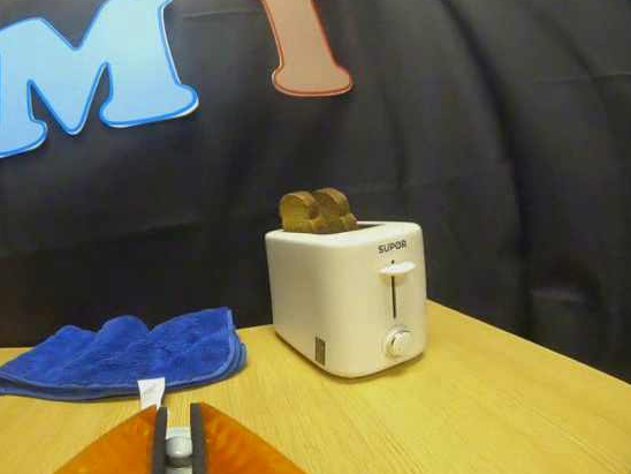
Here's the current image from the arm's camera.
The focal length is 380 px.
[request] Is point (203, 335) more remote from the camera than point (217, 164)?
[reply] No.
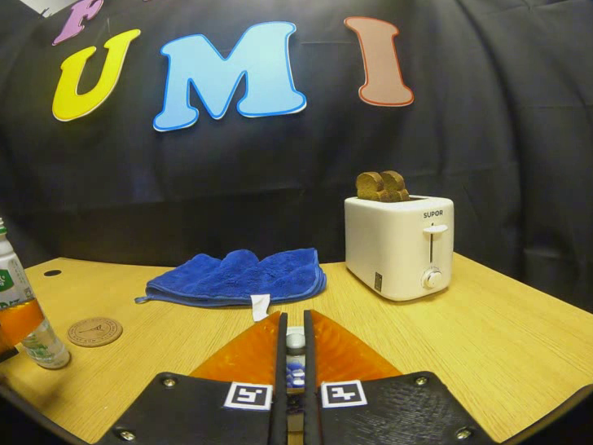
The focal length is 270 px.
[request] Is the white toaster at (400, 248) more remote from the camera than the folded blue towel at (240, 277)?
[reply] No.
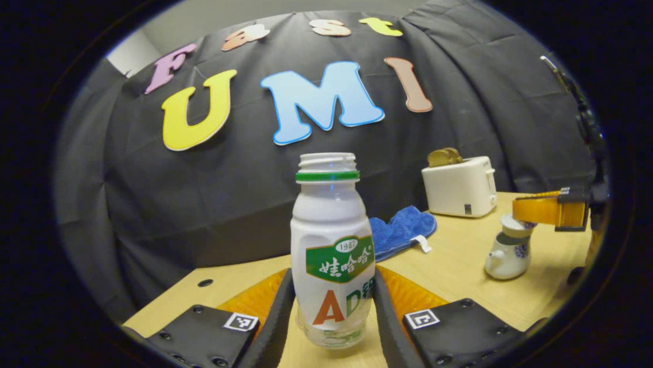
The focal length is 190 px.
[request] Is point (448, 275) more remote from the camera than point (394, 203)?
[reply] No.
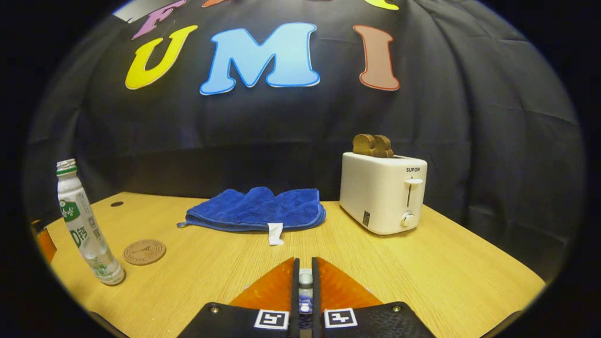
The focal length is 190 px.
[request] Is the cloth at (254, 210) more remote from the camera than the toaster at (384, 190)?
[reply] Yes.
